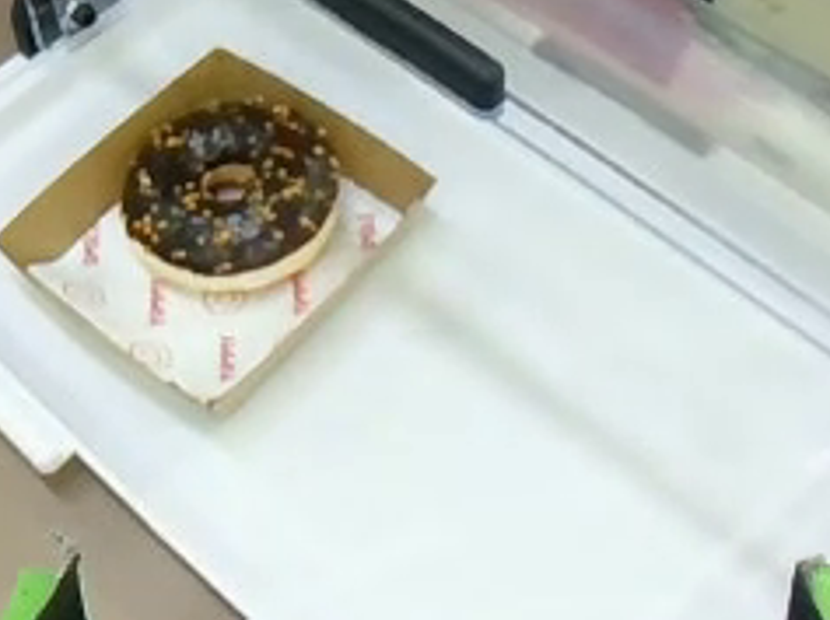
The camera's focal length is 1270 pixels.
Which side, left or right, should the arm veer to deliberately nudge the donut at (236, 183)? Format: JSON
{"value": "left"}

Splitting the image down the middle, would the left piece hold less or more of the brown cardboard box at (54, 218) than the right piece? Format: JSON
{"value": "more"}

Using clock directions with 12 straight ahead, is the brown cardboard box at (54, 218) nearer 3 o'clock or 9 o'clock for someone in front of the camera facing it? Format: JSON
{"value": "3 o'clock"}

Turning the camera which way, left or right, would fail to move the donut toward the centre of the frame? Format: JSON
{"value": "right"}

